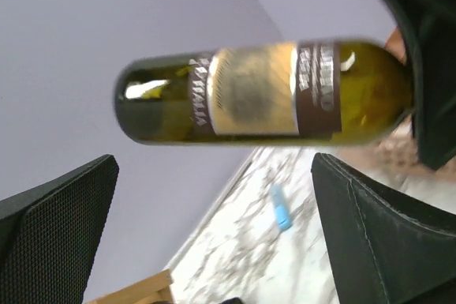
**Could you tell me how far to the left or right the bottle located at <319, 92> is from the fingers, in mm? Return JSON. Use signs: + is right.**
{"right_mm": 62}

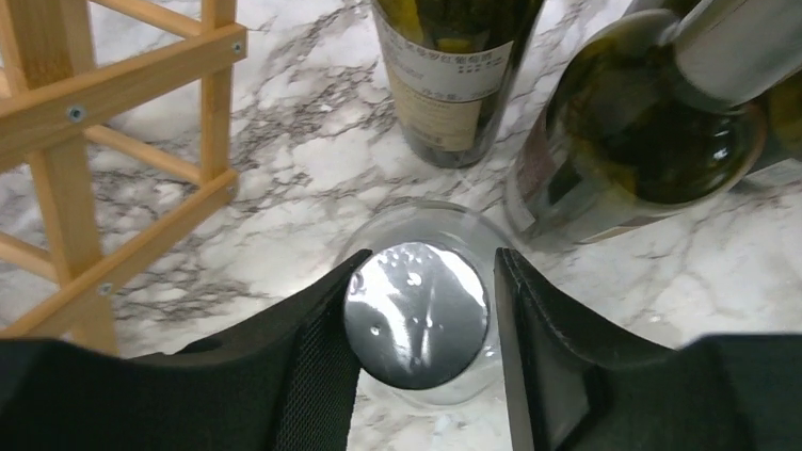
**Could you tell me how far to the left or right the bottle located at <645, 142> is from the fingers, in mm? Return JSON. Use signs: + is right.**
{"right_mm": 67}

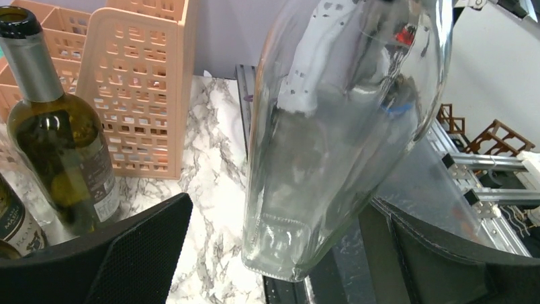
**Could you tell me how far to the left or right the bottle located at <54, 123> is from the fingers, in mm? Return JSON. Positive means right.**
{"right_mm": -204}

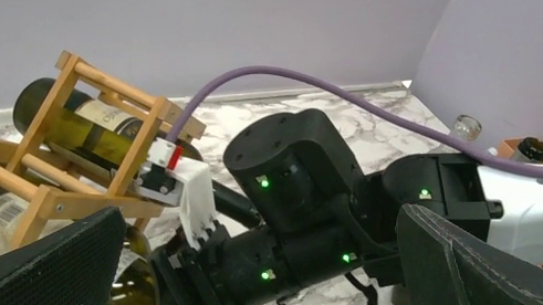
**Could you tell me how far to the left or right the white label located at <104, 115> is from the fingers, in mm? Return JSON. Use signs: + is right.**
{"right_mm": -180}

